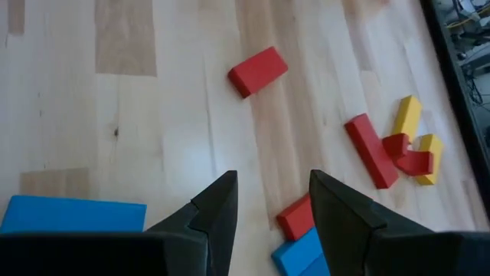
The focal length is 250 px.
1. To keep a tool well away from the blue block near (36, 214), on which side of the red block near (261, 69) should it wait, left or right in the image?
right
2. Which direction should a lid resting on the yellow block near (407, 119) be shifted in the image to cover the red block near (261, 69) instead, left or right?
left
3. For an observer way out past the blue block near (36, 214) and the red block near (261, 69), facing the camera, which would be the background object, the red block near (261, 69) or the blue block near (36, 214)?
the blue block
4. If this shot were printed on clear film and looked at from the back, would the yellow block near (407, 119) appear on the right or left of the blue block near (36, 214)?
left
